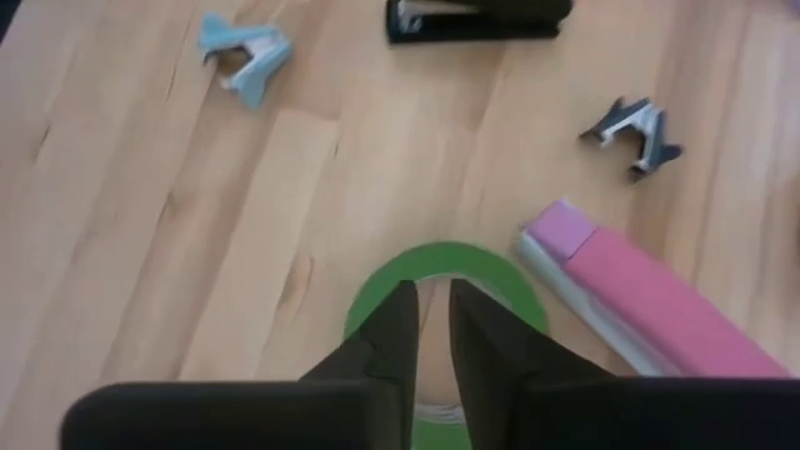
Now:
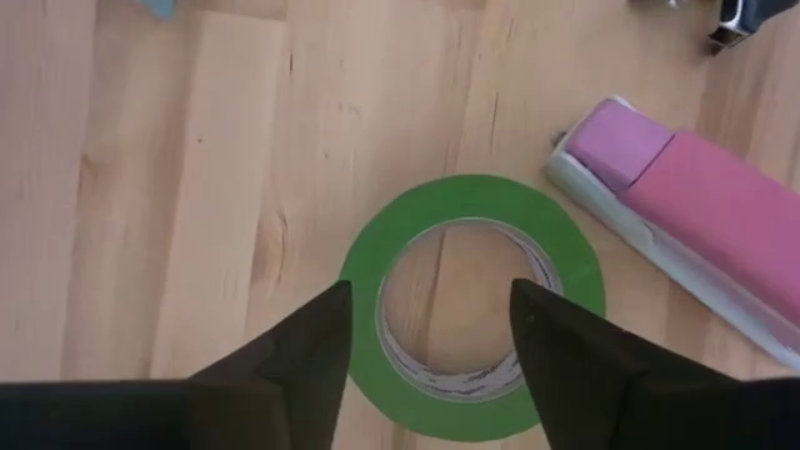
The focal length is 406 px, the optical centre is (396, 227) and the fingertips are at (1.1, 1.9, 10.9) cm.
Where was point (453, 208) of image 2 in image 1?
[444, 265]
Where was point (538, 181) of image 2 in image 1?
[508, 255]
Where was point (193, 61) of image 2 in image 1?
[266, 140]
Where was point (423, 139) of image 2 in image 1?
[426, 213]
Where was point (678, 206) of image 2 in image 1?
[599, 277]
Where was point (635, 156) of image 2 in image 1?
[572, 240]
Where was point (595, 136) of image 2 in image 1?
[547, 224]
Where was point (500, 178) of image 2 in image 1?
[480, 247]
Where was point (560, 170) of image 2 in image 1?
[523, 246]
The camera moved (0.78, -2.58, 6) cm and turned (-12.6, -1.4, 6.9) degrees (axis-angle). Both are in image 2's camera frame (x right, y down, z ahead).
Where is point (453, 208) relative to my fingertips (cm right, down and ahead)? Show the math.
Same point in image 1: (444, 265)
Lens distortion: small
Corrected for the turn = (444, 265) rotated by (12.6, 1.4, -6.9) degrees = (453, 169)
Disparity in y = 169 - 208 = -39 px
Pixels from centre = 169 - 227 = -58 px
Depth = (focal length * move down - pixels from centre * move ahead) / disparity = (406 * (-2.58) - (-58) * 6) / (-39) = (-1047.48 - (-348)) / (-39) = -699.48 / (-39) = 17.9 cm
Right of the camera = (x - centre x) * depth / focal length = (453 - 396) * 17.9 / 406 = 2.5 cm
Down from the camera = (y - centre y) * depth / focal length = (208 - 227) * 17.9 / 406 = -0.8 cm
From the fingertips = (right, down, depth) - fingertips = (2.5, -0.8, 17.9) - (1.1, 1.9, 10.9) = (1.4, -2.7, 7.0) cm
If I closed now, would that point be between the fingertips? no
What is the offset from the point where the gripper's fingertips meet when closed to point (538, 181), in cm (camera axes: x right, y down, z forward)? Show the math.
Same point in image 1: (508, 255)
Lens distortion: small
Corrected for the turn = (508, 255) rotated by (12.6, 1.4, -6.9) degrees = (517, 151)
Disparity in y = 151 - 181 = -30 px
Pixels from centre = 151 - 227 = -76 px
Depth = (focal length * move down - pixels from centre * move ahead) / disparity = (406 * (-2.58) - (-76) * 6) / (-30) = (-1047.48 - (-456)) / (-30) = -591.48 / (-30) = 19.7 cm
Right of the camera = (x - centre x) * depth / focal length = (538 - 396) * 19.7 / 406 = 6.9 cm
Down from the camera = (y - centre y) * depth / focal length = (181 - 227) * 19.7 / 406 = -2.2 cm
From the fingertips = (right, down, depth) - fingertips = (6.9, -2.2, 19.7) - (1.1, 1.9, 10.9) = (5.8, -4.1, 8.8) cm
If I closed now, would that point be between the fingertips? no
